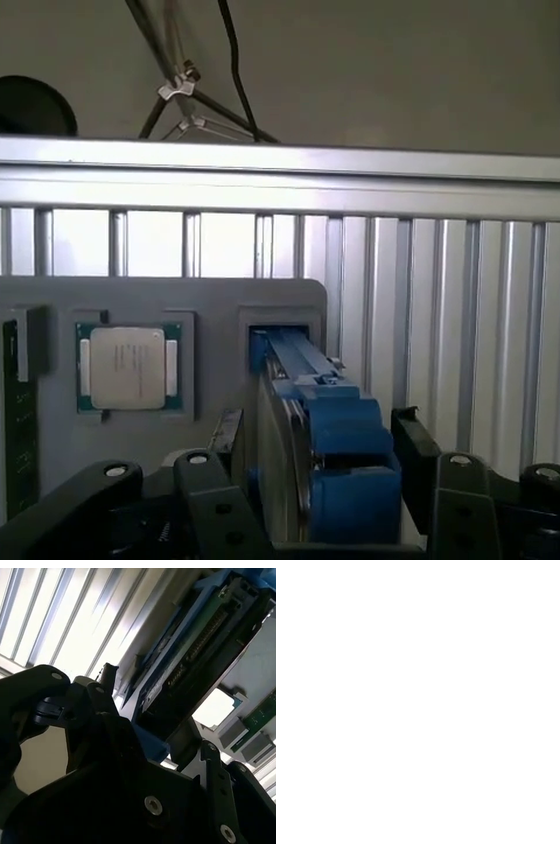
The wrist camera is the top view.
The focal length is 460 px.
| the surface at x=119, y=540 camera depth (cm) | 10.0 |
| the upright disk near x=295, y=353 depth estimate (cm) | 19.5 |
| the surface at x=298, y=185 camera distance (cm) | 26.0 |
